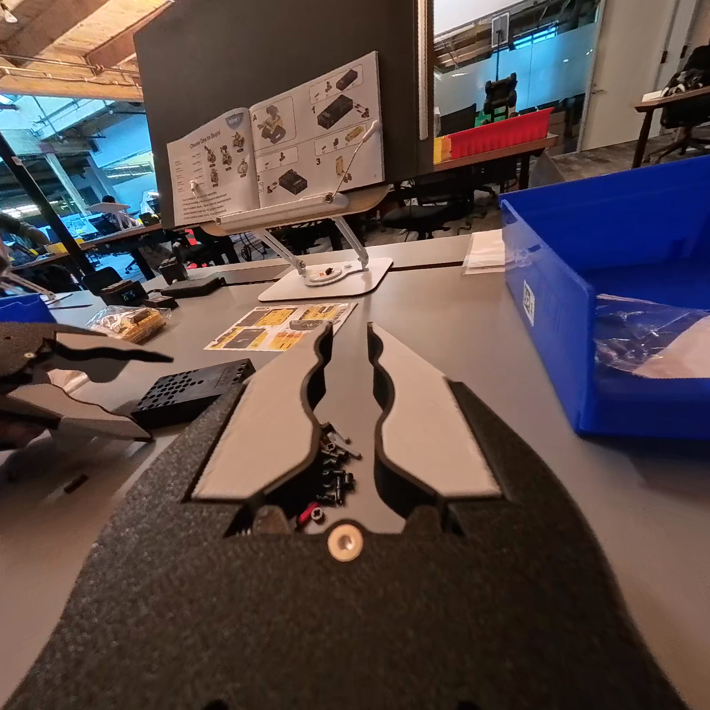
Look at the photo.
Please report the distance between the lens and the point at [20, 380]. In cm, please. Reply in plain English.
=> Around 25.0cm.
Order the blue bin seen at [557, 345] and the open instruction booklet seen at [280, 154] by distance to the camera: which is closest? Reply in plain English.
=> The blue bin is in front.
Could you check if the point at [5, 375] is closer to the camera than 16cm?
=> nope
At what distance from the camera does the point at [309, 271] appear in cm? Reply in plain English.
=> The depth is 59.6cm.
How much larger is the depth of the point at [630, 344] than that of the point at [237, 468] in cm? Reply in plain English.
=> By about 16.9cm.
